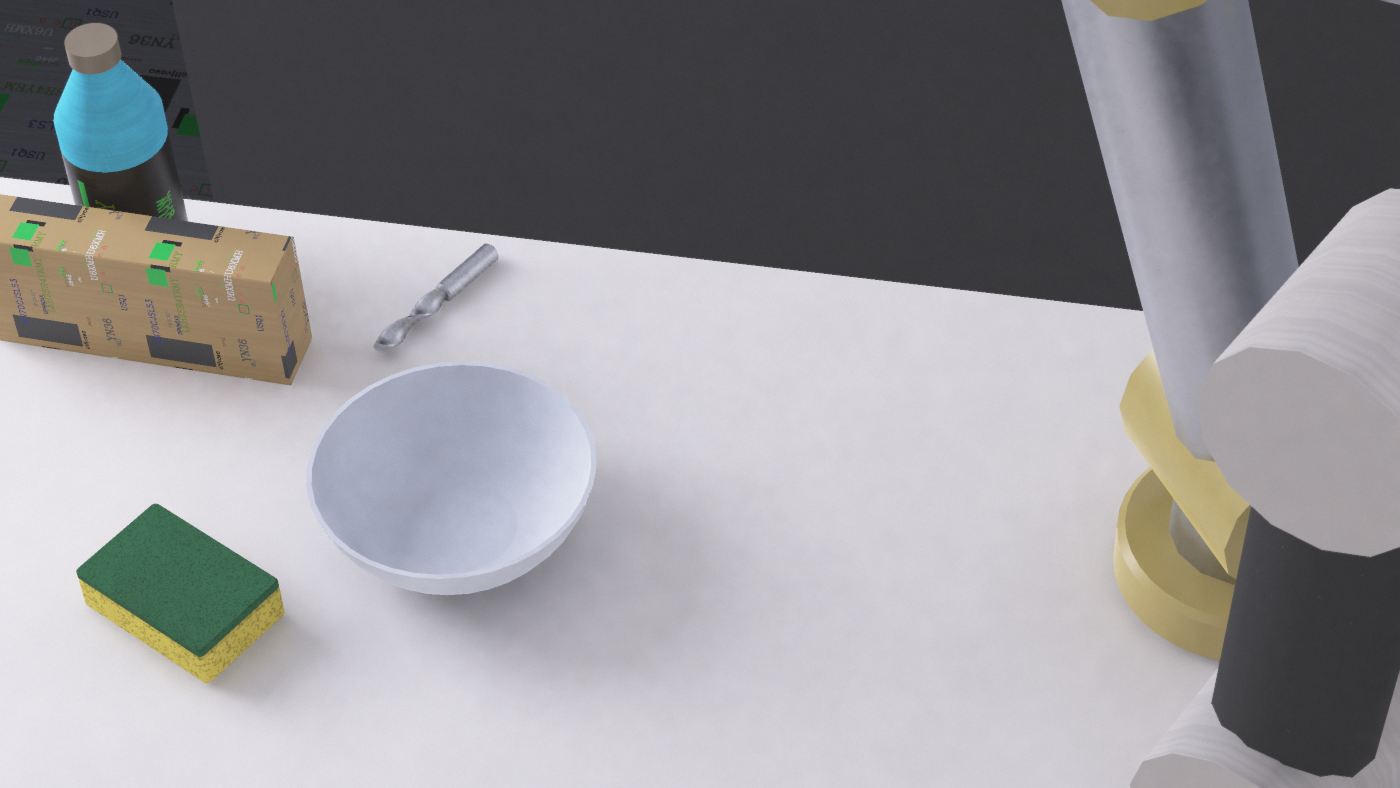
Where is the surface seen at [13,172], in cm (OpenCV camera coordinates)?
(-76.1, -24.6, 315.6)

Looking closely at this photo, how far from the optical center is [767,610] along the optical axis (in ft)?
5.104

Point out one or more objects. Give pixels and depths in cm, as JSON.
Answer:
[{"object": "bottle", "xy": [114, 132], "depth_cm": 163.8}]

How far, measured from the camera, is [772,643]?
1.540 meters

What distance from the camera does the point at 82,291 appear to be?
5.453 ft

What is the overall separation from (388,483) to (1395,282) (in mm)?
693

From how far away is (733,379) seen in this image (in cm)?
167.5

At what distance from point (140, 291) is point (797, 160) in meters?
0.653

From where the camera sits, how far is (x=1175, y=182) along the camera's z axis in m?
1.265

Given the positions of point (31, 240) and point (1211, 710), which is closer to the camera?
point (1211, 710)

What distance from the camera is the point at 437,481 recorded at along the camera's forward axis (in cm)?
162.0

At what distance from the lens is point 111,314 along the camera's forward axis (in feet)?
5.483

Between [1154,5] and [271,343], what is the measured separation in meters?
0.681

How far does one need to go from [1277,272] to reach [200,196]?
1971 mm

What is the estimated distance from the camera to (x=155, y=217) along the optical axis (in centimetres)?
165.9

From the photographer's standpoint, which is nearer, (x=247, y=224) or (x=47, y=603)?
(x=47, y=603)

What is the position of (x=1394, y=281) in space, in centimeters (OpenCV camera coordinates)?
(26.5, -4.3, 108.6)

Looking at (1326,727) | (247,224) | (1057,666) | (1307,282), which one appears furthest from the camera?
(247,224)
